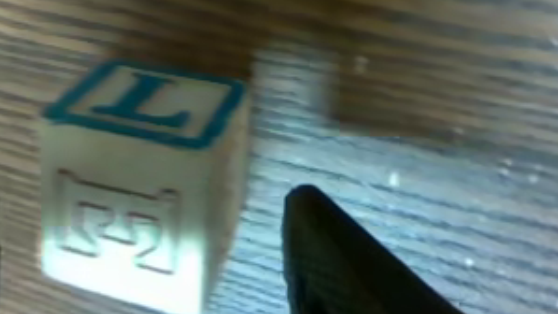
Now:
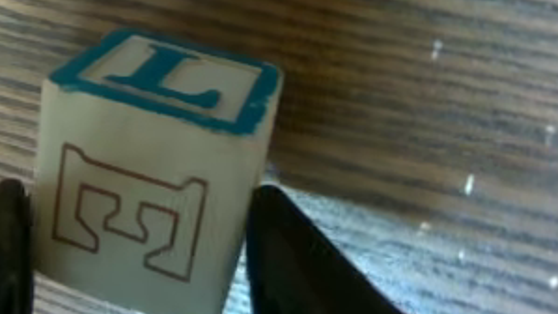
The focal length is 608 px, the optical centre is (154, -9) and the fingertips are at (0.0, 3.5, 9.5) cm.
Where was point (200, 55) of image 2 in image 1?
[177, 78]
